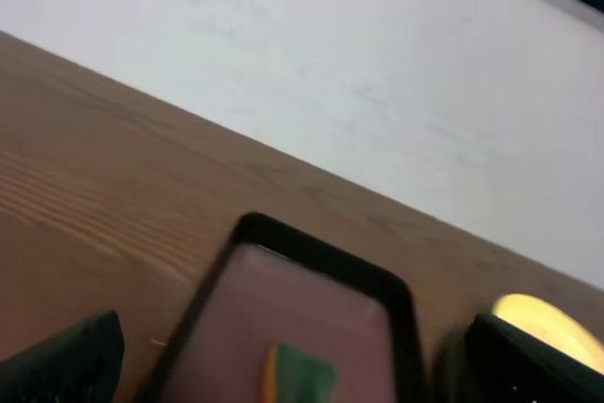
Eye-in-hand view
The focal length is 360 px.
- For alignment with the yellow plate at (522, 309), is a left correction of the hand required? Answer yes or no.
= no
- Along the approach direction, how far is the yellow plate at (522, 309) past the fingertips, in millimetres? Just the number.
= 261
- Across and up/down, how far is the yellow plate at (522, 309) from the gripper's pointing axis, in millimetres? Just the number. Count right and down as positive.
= (272, 233)
